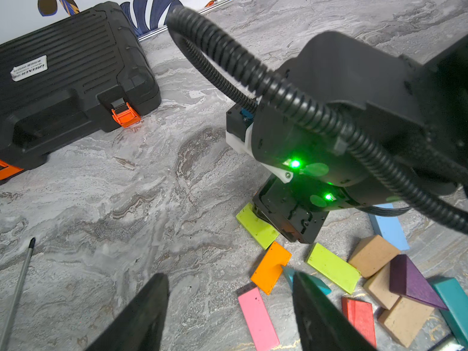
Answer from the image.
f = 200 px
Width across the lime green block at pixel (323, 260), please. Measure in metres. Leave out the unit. 0.029
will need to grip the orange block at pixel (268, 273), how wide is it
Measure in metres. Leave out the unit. 0.030
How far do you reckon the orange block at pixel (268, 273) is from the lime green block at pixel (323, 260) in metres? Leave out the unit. 0.076
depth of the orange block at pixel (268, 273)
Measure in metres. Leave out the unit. 0.267
